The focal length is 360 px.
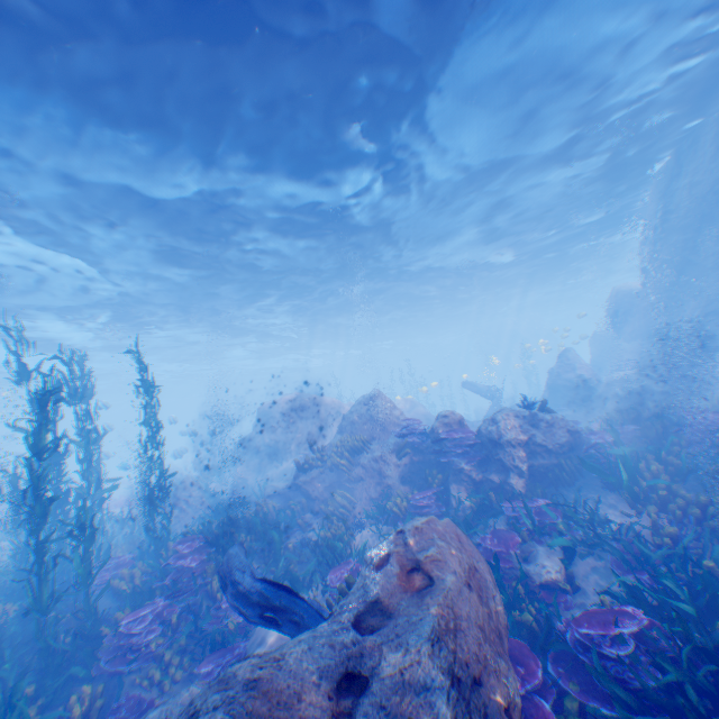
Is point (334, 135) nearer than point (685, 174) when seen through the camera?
Yes

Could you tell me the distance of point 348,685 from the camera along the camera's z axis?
139 inches

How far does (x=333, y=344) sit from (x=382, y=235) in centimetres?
3148

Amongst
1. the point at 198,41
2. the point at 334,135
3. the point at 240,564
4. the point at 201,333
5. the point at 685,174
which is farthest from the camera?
the point at 201,333

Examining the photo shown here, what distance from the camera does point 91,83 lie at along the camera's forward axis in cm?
848

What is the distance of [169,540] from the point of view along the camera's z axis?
11086mm

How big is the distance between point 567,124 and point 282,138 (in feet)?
33.6

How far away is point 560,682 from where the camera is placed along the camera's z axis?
5004 mm

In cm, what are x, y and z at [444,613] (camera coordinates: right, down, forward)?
(99, 298, 420)

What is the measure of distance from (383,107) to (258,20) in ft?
13.6

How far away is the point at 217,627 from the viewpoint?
7.80m

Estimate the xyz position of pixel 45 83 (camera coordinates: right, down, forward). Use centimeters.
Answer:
(-724, -636, 829)

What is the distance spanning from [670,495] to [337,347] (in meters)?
47.2

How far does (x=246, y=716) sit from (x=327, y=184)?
48.2 ft

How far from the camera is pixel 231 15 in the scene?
24.9 ft

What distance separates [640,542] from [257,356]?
4637cm

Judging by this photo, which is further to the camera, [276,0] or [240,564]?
[276,0]

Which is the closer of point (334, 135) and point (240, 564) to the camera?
point (240, 564)

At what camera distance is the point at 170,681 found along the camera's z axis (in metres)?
7.09

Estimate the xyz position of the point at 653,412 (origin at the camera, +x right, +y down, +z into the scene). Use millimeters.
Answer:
(9902, 1799, 12117)

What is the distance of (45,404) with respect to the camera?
7723mm

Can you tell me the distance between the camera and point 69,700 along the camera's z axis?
6.41m

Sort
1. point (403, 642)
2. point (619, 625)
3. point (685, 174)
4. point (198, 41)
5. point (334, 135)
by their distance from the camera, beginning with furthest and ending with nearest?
point (685, 174)
point (334, 135)
point (198, 41)
point (619, 625)
point (403, 642)
